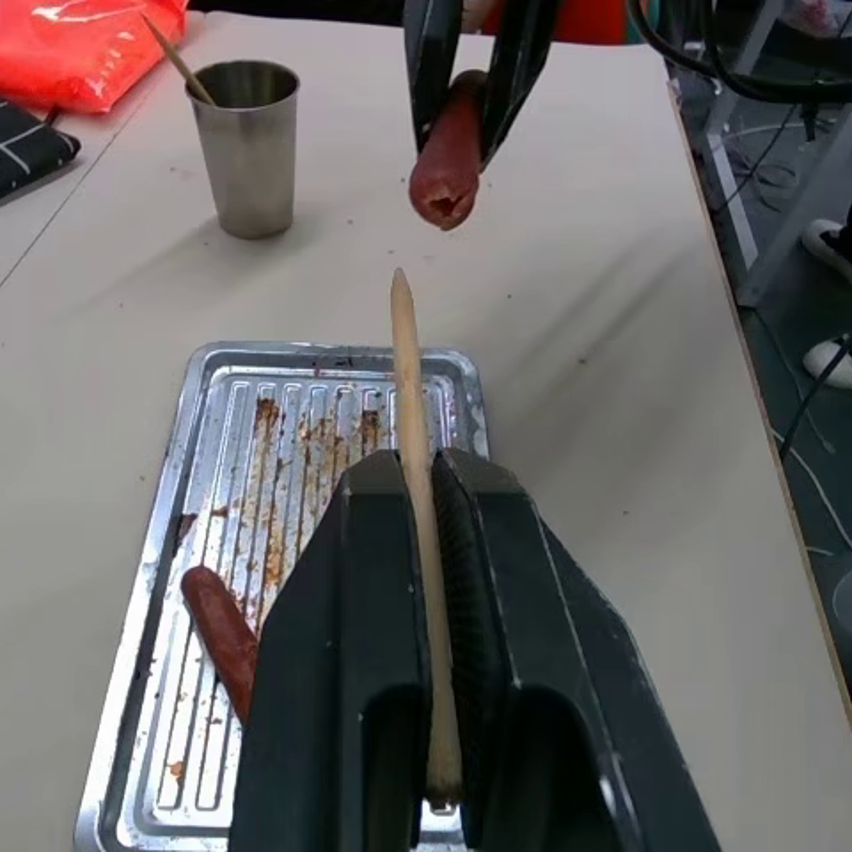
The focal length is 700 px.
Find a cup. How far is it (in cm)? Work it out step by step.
Location: (245, 146)
Endpoints: (242, 63), (242, 236)
Size in the image = 236 - 63 = 173 px
Real size ≈ 9.6 cm
Distance from the camera = focal length · real size / size in the image = 700 · 9.6 / 173 = 38.8 cm
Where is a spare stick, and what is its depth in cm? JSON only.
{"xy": [174, 57], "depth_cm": 37.4}
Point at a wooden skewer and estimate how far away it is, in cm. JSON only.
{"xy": [410, 418], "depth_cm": 10.3}
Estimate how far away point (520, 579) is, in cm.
6.7
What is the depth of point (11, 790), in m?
0.221
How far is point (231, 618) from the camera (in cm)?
24.1
